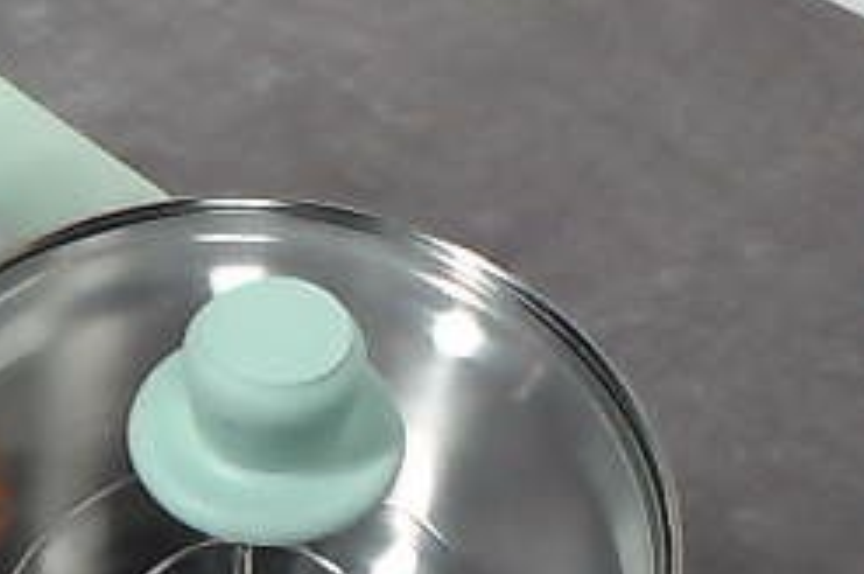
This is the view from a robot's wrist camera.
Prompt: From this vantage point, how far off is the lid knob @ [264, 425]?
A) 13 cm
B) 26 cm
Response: B

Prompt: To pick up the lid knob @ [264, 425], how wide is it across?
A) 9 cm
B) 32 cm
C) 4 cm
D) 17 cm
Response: C

